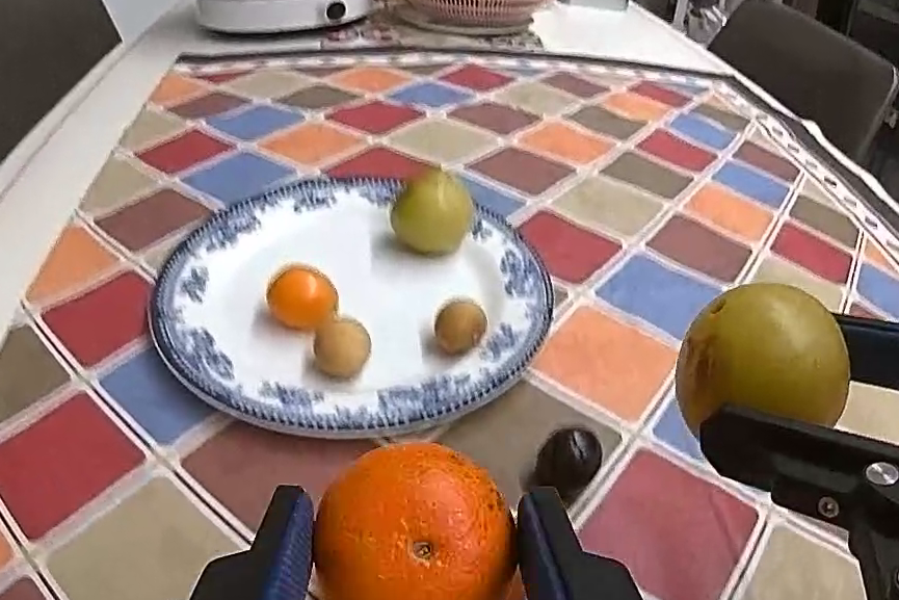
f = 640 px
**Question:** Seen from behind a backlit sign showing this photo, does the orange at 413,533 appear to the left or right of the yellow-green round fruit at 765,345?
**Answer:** Right.

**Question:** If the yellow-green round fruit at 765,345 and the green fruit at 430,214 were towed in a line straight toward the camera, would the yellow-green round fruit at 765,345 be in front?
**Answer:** Yes.

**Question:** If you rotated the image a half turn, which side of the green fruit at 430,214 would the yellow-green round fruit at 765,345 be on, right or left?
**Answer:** Left.

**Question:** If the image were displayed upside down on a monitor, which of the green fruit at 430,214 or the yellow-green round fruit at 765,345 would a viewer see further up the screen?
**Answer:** The yellow-green round fruit.

